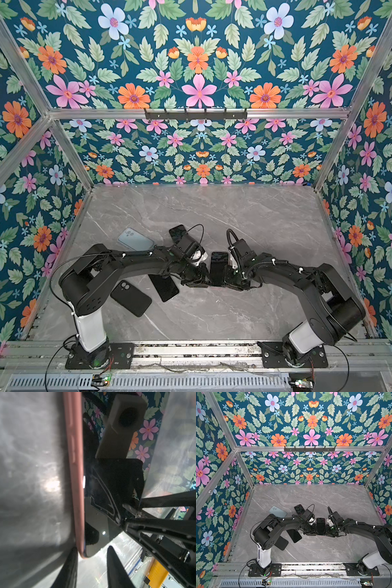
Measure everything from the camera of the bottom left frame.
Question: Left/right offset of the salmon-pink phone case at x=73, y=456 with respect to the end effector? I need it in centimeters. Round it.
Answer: 1cm to the left

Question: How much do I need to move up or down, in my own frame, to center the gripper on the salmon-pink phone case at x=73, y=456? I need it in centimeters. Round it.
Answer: 8cm up

